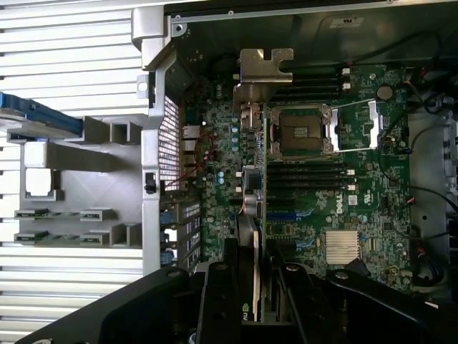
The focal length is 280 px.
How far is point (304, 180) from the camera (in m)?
0.385
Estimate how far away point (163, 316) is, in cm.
9.5
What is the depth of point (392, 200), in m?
0.373
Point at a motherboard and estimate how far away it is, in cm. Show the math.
Location: (334, 214)
Opposite edges: (196, 186), (408, 177)
Size in the image = √((408 − 196)² + (186 − 177)²) = 212 px
Physical size ≈ 28.9 cm
Depth = focal length × physical size / size in the image = 280 × 28.9 / 212 = 38.2 cm
